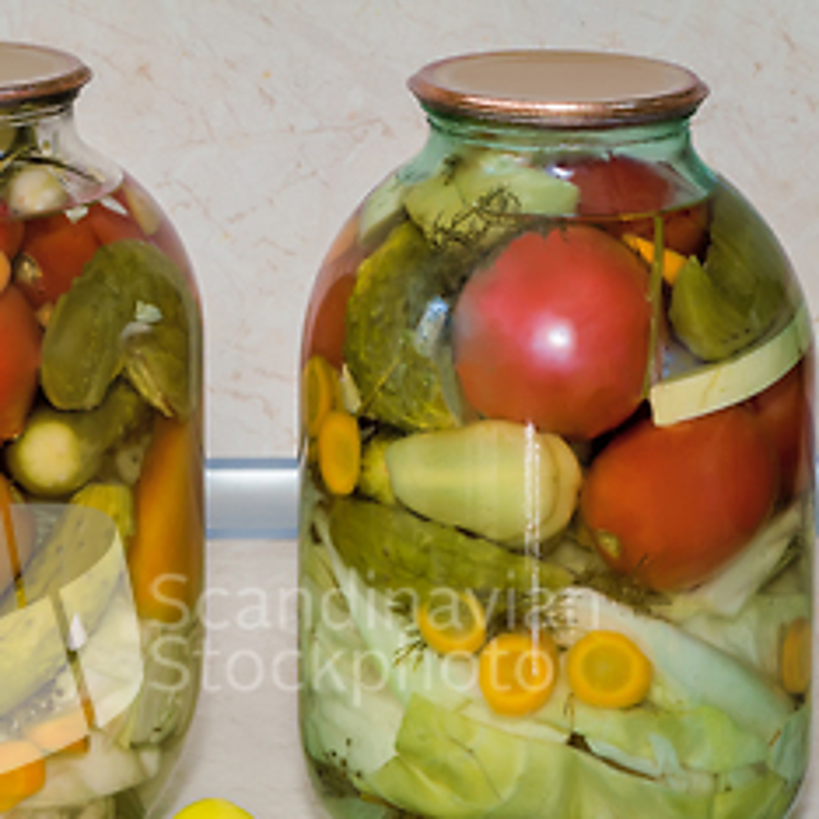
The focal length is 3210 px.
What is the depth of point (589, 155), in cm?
92.7
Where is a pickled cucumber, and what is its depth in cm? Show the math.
Pixel: (428, 554)
Edges: (330, 530), (565, 586)
Apparent span = sqrt((565 - 330)^2 + (586 - 530)^2) = 242 px
Physical span: about 7.1 cm
Depth = focal length * physical span / apparent span = 3210 * 7.1 / 242 = 94.2 cm
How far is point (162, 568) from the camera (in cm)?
97.5
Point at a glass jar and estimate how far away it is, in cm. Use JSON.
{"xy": [554, 495], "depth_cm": 91.7}
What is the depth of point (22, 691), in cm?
94.4
